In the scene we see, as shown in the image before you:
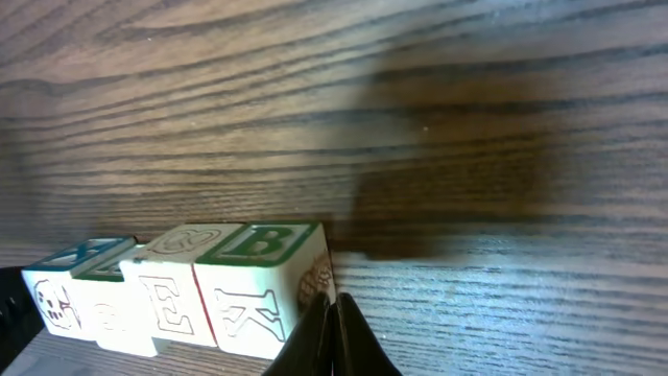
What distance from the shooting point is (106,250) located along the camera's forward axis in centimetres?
13.6

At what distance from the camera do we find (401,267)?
106mm

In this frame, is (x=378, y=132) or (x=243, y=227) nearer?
(x=378, y=132)

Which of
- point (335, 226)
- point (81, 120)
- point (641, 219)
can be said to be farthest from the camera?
point (81, 120)

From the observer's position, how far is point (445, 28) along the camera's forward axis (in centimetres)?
8.2

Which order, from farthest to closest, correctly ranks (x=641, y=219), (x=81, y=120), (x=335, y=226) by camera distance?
(x=81, y=120) → (x=335, y=226) → (x=641, y=219)

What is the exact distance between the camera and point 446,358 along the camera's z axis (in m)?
0.11

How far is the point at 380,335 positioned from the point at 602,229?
0.241 feet

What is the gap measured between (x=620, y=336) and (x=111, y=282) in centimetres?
15.3

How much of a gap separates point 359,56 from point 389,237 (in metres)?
0.05

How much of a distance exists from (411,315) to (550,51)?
8.4 centimetres

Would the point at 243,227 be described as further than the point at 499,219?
Yes

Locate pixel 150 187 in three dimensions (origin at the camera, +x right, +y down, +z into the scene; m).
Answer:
(-0.072, 0.000, 0.134)

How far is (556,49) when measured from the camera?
7.6 centimetres

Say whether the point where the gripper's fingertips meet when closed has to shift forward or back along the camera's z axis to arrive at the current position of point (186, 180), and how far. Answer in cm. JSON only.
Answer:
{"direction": "forward", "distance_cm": 3.1}

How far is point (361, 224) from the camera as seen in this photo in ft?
0.35

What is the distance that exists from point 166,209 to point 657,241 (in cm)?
15.4

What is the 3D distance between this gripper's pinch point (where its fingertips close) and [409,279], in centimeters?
2.8

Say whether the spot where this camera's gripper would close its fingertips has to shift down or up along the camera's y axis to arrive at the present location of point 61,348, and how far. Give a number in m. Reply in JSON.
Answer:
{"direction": "down", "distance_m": 0.063}

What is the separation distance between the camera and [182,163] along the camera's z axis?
124mm

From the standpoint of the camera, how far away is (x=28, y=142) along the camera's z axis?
0.15 metres

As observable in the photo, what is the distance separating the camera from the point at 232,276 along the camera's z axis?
90 millimetres

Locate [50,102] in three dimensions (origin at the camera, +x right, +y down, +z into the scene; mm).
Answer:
(-116, -35, 139)

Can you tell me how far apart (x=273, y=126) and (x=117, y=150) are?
7.3 centimetres

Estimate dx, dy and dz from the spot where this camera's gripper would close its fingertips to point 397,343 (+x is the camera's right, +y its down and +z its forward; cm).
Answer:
(2.3, 1.9, 2.1)

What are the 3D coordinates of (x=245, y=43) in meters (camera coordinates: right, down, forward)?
(-0.026, -0.043, 0.101)

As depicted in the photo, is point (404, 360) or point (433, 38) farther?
point (404, 360)
